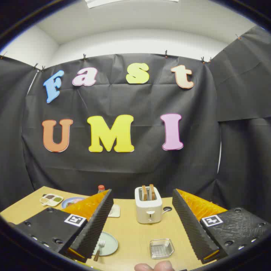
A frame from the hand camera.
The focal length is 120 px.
The 3D distance between the spot at pixel [181, 73] and the red-capped bottle at pixel [101, 188] comes to 114.7cm.
The small plate at pixel [70, 200] lies at roughly 60.8cm from the camera.
The actual distance between the small plate at pixel [70, 200] and the white toaster at pixel [147, 205] is close to 53.9cm.
Seen from the camera, the red-capped bottle at pixel [101, 188] lies at a depth of 52.8cm.
Looking through the camera, the white toaster at pixel [147, 205] is about 44.6cm away.
The estimated depth of the spot at pixel [175, 170] from the camera is 87.7cm.
